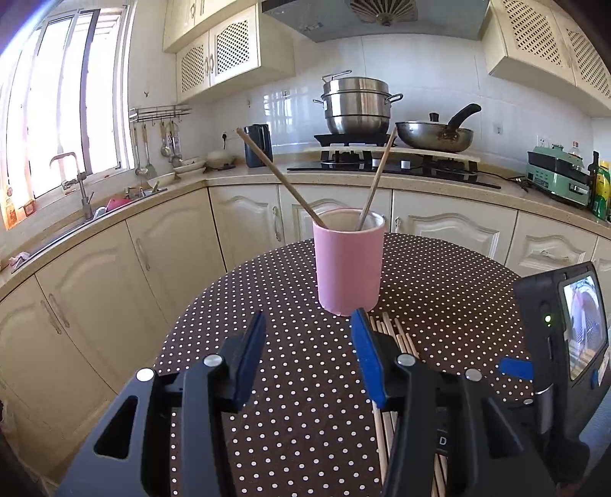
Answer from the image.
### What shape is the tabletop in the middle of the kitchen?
The tabletop is round.

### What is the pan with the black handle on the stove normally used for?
It is normally used for cooking or frying food.

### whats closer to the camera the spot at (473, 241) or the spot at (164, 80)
spot at (473, 241)

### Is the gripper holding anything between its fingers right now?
No, nothing

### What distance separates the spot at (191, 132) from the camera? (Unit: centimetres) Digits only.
134.8

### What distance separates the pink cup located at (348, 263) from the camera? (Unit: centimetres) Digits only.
24.5

